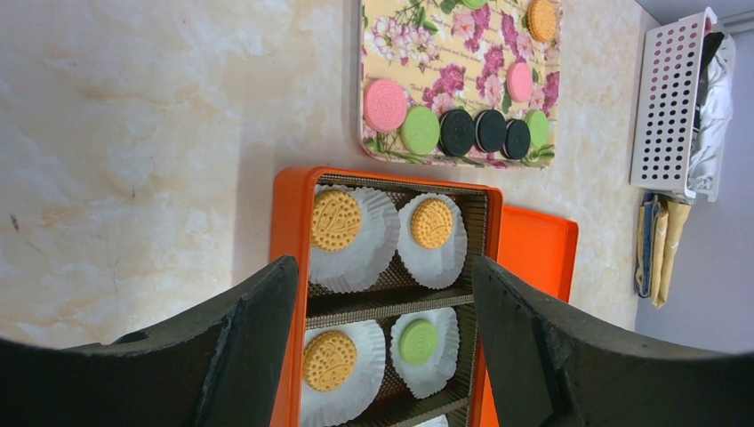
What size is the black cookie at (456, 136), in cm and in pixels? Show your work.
Physical size ≈ 4.6 cm
Edge pixels: (456, 156), (458, 109)
Apparent size = √((458 - 456)² + (156 - 109)²) = 47 px
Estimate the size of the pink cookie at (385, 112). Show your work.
Physical size ≈ 4.4 cm
Edge pixels: (385, 79), (385, 132)
Apparent size = 132 - 79 = 53 px
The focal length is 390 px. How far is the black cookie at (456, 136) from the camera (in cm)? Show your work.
Depth = focal length · physical size / apparent size = 390 · 4.6 / 47 = 38.2 cm
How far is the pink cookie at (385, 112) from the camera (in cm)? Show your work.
Depth = focal length · physical size / apparent size = 390 · 4.4 / 53 = 32.4 cm
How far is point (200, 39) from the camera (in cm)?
24.9
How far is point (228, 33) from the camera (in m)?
0.259
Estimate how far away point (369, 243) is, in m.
0.331
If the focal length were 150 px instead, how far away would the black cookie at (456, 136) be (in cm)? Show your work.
Depth = focal length · physical size / apparent size = 150 · 4.6 / 47 = 14.7 cm
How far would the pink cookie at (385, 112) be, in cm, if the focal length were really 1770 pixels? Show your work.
Depth = focal length · physical size / apparent size = 1770 · 4.4 / 53 = 146.9 cm
